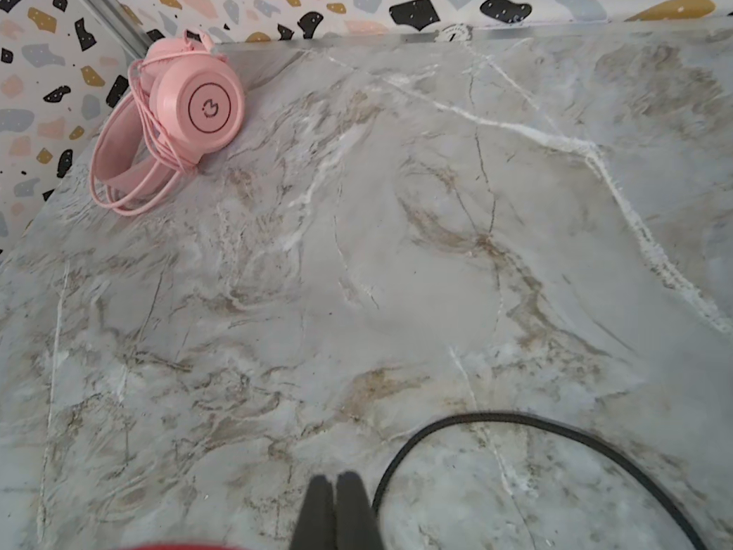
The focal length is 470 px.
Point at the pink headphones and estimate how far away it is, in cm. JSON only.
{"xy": [183, 107], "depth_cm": 49.8}
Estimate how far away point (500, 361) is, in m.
0.301
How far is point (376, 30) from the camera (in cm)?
56.8
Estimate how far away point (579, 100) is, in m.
0.373
